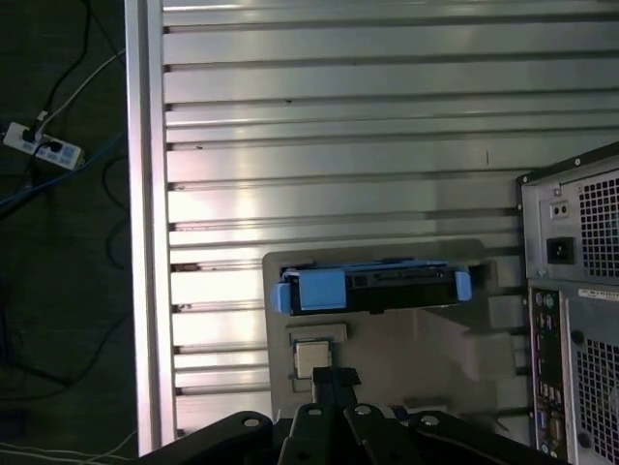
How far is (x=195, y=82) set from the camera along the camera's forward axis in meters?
0.39

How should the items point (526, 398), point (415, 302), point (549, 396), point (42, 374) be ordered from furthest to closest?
point (42, 374) → point (526, 398) → point (549, 396) → point (415, 302)

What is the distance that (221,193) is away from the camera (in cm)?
38.1

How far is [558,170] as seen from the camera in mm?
323

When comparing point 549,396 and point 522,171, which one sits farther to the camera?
point 522,171

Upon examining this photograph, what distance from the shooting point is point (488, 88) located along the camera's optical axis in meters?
0.39

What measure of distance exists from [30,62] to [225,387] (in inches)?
54.11

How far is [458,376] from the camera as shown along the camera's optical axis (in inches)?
14.59

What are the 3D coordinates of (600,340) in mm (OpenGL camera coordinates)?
(219, -77, -284)

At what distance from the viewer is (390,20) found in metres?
0.39

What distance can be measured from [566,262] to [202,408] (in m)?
0.36

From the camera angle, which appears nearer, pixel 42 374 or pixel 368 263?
pixel 368 263

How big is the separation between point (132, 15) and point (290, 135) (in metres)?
0.20

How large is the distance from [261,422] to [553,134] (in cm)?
42.2

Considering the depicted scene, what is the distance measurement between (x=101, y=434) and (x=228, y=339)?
1.10 m

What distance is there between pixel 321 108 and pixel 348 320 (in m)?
0.21

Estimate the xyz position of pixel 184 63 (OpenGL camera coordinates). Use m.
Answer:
(-0.124, 0.175, -0.386)

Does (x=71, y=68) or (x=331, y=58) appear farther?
(x=71, y=68)

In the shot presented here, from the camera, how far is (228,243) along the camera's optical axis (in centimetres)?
38.0

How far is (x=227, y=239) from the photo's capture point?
1.245ft

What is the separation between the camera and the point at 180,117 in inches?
15.09

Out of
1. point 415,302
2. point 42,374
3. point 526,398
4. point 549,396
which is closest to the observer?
point 415,302

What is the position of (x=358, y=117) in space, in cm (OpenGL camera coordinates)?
(5.2, 12.0, -38.8)
